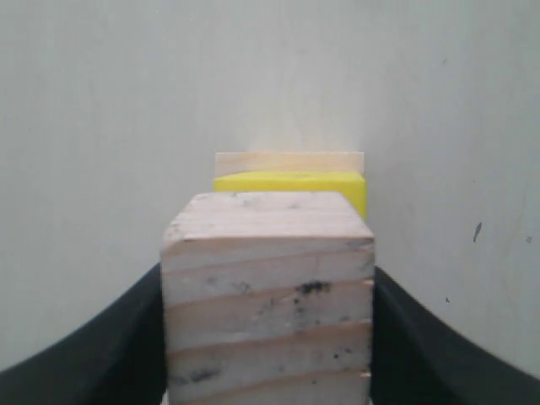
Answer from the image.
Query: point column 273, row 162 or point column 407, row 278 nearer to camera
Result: Point column 273, row 162.
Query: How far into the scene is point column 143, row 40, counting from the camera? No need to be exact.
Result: 31 cm.
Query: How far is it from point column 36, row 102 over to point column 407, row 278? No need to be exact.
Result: 31 cm.
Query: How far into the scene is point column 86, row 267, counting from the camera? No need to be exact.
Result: 33 cm.
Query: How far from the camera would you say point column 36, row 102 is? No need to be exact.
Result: 33 cm.
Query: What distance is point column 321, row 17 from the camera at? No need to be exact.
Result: 29 cm.
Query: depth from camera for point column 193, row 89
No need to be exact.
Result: 31 cm.
